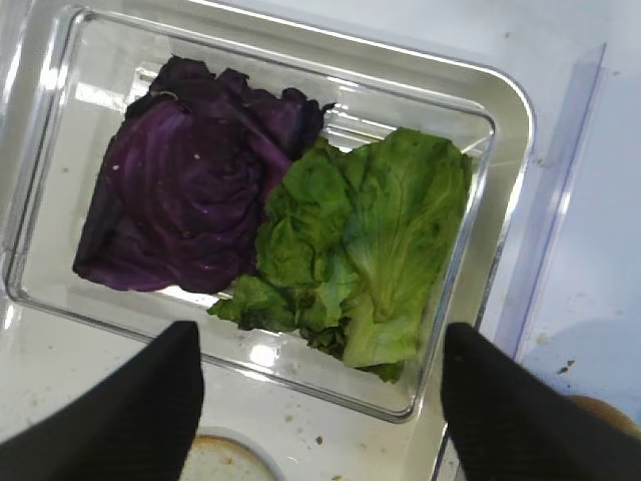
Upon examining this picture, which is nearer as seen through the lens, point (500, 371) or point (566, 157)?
point (500, 371)

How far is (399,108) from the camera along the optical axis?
0.253 meters

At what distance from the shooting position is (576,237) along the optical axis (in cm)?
24.7

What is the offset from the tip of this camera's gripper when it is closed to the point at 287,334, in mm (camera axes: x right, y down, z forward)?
(-19, 25, 140)

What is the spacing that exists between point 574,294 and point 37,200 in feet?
0.959

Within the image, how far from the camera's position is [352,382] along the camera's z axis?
25.7cm

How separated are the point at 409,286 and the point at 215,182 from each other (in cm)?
9.9

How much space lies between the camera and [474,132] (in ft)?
0.814

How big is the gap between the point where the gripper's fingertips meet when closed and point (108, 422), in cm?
5.6

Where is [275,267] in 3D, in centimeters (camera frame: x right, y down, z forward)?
(-2.2, 2.0, 23.2)

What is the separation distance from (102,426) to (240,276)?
0.566 ft

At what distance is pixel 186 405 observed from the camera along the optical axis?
3.17 inches

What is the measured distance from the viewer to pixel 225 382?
8.8 centimetres

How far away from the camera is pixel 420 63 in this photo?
0.792 ft

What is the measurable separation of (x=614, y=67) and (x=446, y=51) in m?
0.082

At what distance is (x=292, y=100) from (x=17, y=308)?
0.195m

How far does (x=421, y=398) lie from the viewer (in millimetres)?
83

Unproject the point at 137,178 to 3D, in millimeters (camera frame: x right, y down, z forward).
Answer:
(-90, -22, 237)

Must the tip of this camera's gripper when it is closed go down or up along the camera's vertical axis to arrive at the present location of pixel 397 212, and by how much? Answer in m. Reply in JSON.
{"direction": "up", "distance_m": 0.039}

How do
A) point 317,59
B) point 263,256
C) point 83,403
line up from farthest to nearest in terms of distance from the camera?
point 317,59, point 263,256, point 83,403

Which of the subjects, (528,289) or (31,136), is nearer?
(528,289)

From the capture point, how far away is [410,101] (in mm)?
252

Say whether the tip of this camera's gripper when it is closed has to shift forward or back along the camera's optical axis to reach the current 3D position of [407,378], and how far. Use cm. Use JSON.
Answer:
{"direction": "back", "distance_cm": 3.0}

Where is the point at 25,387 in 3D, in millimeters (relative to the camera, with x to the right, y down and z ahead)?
(-167, 91, 277)

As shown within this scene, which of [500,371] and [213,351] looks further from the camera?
[213,351]

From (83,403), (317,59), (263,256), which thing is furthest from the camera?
(317,59)
